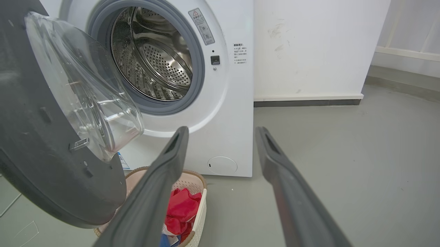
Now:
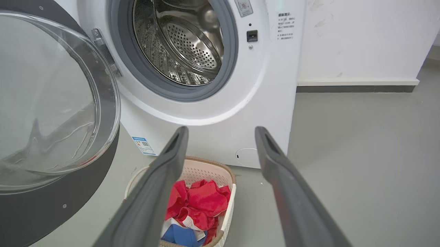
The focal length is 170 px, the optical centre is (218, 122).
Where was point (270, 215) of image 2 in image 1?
[239, 218]
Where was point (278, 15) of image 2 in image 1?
[234, 45]
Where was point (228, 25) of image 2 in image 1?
[195, 50]
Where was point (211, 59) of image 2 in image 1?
[185, 76]
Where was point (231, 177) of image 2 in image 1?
[203, 185]
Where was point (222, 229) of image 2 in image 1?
[194, 229]
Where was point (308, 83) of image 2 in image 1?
[272, 98]
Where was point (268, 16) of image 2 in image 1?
[226, 45]
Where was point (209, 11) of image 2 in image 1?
[181, 36]
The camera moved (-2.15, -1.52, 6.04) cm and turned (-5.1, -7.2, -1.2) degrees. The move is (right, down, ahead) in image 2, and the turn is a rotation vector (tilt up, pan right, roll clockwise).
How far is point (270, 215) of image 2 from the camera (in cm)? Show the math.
In image 1: (239, 218)
Lens distortion: small
Corrected for the turn = (239, 218) rotated by (5.1, 7.2, 1.2) degrees = (258, 201)
Parallax in y = 201 - 215 = -14 px
Pixels from centre = 201 - 122 = 79 px
Depth = (focal length * move down - pixels from centre * move ahead) / parallax = (170 * (-1.52) - 79 * 6.04) / (-14) = (-258.4 - 477.16) / (-14) = -735.56 / (-14) = 52.5 cm
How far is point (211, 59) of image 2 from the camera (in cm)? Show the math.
In image 1: (185, 76)
Lens distortion: small
Corrected for the turn = (185, 76) rotated by (5.1, 7.2, 1.2) degrees = (207, 60)
Parallax in x = 207 - 211 = -4 px, too small to triangulate
Depth by eye ≈ 79.3 cm
